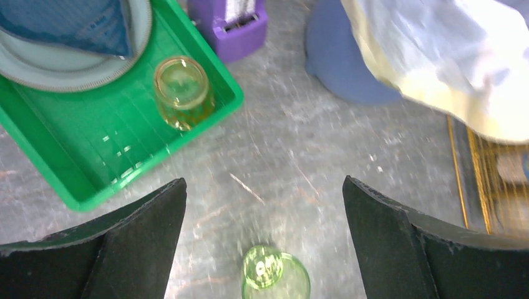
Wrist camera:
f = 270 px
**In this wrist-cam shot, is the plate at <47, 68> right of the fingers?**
no

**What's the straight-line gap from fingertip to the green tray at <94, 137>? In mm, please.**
322

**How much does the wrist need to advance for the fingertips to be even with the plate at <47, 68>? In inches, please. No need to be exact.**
9

